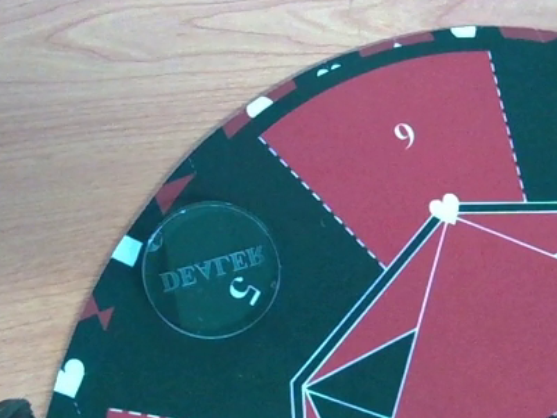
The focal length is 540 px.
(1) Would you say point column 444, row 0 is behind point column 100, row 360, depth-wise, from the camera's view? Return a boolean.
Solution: true
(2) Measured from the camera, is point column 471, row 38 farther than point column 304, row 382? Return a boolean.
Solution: true
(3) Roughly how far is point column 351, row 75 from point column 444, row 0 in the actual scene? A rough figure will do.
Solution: around 8 cm
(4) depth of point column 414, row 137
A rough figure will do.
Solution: around 28 cm
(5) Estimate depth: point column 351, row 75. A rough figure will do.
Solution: around 28 cm
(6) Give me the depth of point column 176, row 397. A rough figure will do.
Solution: around 22 cm
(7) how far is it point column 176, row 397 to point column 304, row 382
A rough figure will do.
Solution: around 6 cm
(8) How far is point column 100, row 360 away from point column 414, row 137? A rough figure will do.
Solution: around 18 cm
